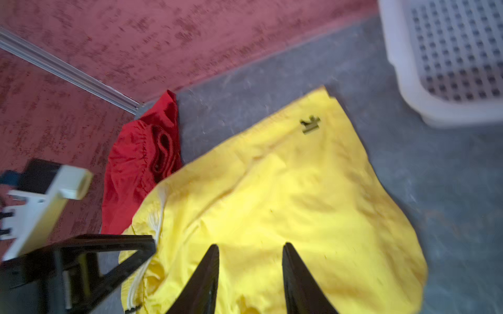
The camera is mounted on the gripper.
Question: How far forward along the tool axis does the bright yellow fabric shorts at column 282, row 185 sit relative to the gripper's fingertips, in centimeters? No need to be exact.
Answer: Roughly 17 cm

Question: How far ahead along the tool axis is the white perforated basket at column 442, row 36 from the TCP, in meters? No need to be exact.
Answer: Roughly 0.21 m

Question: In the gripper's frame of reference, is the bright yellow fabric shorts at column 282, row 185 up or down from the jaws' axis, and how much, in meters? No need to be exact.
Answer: Down: 0.09 m

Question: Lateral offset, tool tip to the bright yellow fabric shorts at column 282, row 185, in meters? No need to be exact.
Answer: Right: 0.06 m

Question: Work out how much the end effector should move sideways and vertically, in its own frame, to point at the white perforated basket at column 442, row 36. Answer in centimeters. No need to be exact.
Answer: Right: 26 cm, up: 11 cm

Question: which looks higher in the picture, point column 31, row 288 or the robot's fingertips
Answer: The robot's fingertips

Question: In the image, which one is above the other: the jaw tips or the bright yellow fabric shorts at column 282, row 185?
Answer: The bright yellow fabric shorts at column 282, row 185

